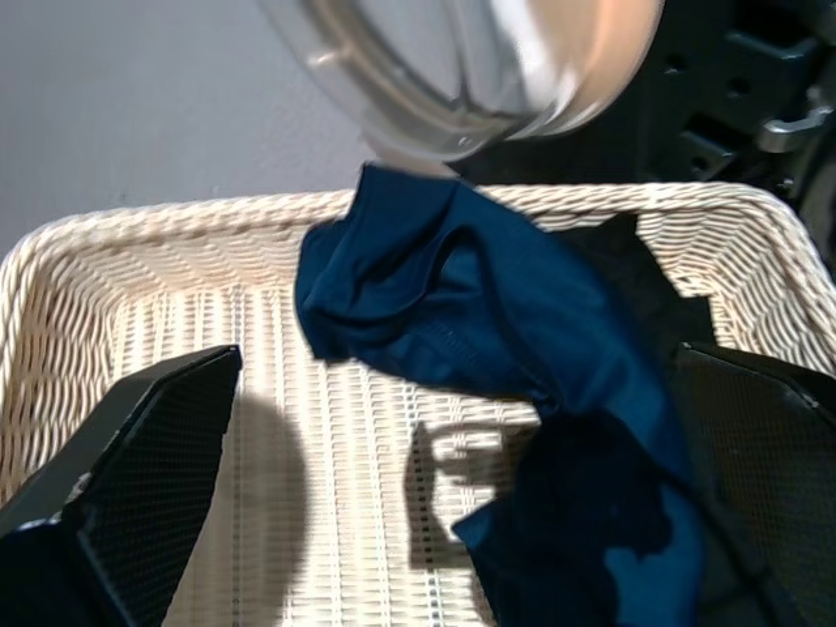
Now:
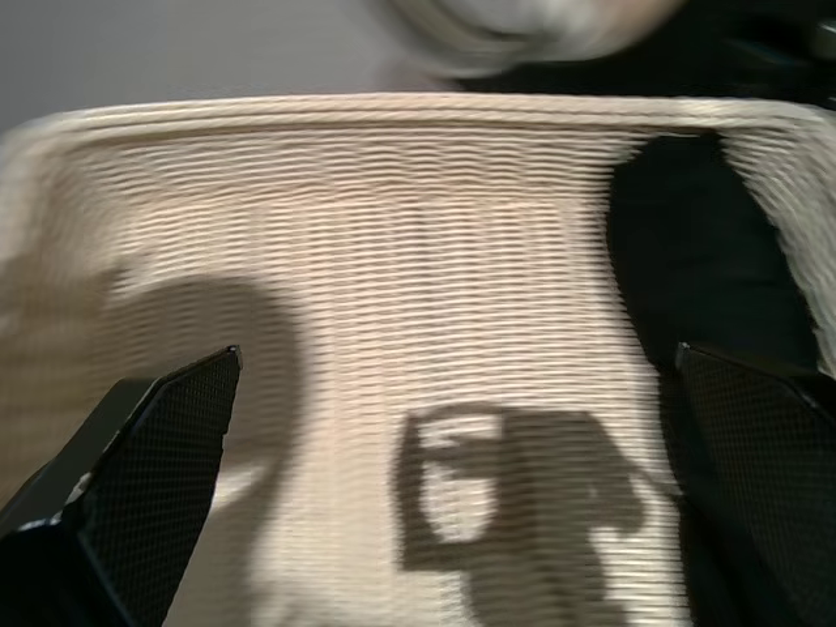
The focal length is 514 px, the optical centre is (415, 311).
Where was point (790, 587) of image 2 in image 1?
on the gripper
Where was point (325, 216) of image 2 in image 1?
hidden
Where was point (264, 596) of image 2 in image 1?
out of view
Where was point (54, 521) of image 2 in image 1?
on the gripper
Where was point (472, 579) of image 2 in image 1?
out of view
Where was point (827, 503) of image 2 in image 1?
on the gripper
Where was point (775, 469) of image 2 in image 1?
on the gripper
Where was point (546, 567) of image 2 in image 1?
out of view
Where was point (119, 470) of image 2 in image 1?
on the gripper
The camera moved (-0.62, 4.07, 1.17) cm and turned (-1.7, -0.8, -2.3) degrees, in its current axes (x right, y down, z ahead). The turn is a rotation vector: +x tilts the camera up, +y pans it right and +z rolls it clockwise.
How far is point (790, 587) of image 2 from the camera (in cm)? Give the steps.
Same point in image 1: it moves with the camera, so can't triangulate
Depth ≈ 7.6 cm
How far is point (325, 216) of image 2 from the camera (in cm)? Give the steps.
Same point in image 1: hidden, so can't triangulate
Depth ≈ 31.9 cm
